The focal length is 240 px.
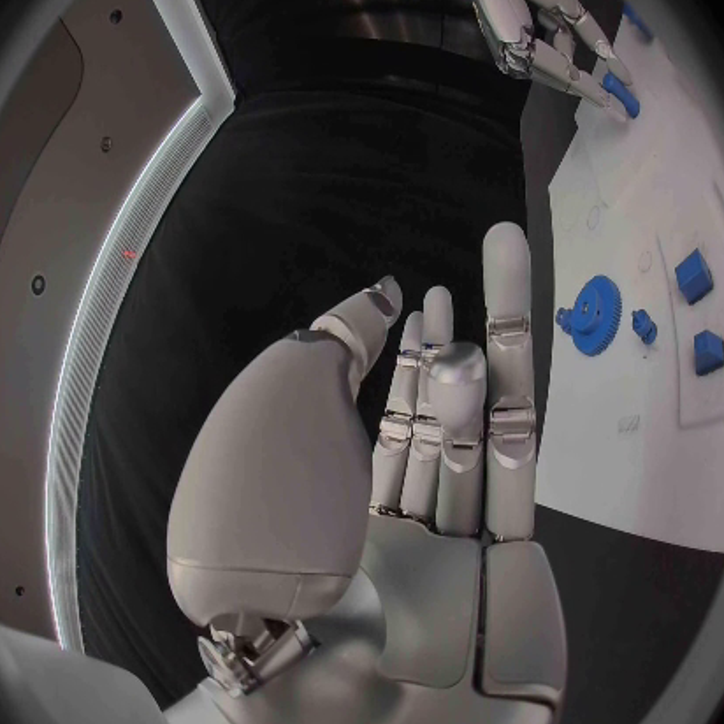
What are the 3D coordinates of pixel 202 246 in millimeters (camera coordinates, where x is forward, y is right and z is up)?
(808, -644, 386)

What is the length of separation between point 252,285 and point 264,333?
15.4 cm

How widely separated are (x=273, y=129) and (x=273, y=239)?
0.620 meters

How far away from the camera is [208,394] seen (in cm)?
66.1

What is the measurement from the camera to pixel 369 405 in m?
0.576

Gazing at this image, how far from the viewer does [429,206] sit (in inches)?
26.85

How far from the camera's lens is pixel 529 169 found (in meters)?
0.382

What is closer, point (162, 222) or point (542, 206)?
point (542, 206)

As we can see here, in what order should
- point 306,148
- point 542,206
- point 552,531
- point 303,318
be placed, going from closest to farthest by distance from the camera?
point 552,531, point 542,206, point 303,318, point 306,148

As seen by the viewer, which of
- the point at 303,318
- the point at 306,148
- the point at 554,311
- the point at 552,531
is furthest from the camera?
the point at 306,148

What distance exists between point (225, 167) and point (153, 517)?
126.1 centimetres

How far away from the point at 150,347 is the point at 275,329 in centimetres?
63.4

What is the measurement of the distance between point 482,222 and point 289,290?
0.618 meters

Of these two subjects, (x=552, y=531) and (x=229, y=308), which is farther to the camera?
(x=229, y=308)

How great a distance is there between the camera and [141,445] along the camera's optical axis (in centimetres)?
67.7

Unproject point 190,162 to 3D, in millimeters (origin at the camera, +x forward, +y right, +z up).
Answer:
(1007, -992, 960)

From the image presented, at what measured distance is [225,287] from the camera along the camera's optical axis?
28.92 inches

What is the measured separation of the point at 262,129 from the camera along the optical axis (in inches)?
36.81

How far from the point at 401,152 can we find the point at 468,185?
0.261 metres

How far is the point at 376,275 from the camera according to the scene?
0.654 meters

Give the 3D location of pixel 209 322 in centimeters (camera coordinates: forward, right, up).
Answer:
(71.6, -51.8, 11.4)

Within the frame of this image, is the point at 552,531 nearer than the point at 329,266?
Yes

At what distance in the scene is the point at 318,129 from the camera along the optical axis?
0.850 m
